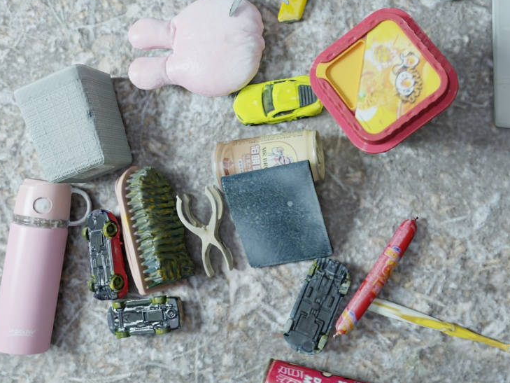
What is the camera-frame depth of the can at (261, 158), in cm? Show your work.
Edge pixels: (211, 165), (324, 155)
Real size across the view ≈ 12.4 cm
Apparent size = √((324 − 211)² + (165 − 155)²) = 113 px
Focal length ≈ 640 px
Distance = focal length × real size ÷ apparent size = 640 × 12.4 ÷ 113 = 70.2 cm
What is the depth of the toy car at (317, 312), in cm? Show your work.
Edge pixels: (336, 260), (298, 352)
Real size across the view ≈ 10.7 cm
Apparent size = √((336 − 298)² + (352 − 260)²) = 100 px
Distance = focal length × real size ÷ apparent size = 640 × 10.7 ÷ 100 = 68.5 cm
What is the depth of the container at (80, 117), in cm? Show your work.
Edge pixels: (58, 71), (98, 177)
Real size across the view ≈ 13.2 cm
Apparent size = √((98 − 58)² + (177 − 71)²) = 113 px
Distance = focal length × real size ÷ apparent size = 640 × 13.2 ÷ 113 = 74.8 cm
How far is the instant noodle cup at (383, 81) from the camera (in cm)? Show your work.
Edge pixels: (333, 118), (432, 41)
Real size across the view ≈ 12.6 cm
Apparent size = √((432 − 333)² + (118 − 41)²) = 125 px
Distance = focal length × real size ÷ apparent size = 640 × 12.6 ÷ 125 = 64.5 cm
